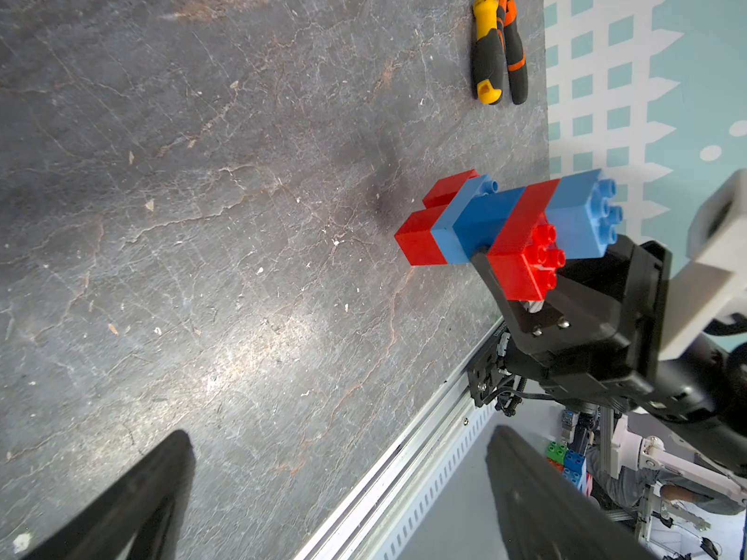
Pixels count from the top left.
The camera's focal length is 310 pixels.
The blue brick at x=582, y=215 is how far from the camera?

15.7 centimeters.

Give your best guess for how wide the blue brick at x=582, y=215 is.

3.6 centimeters.

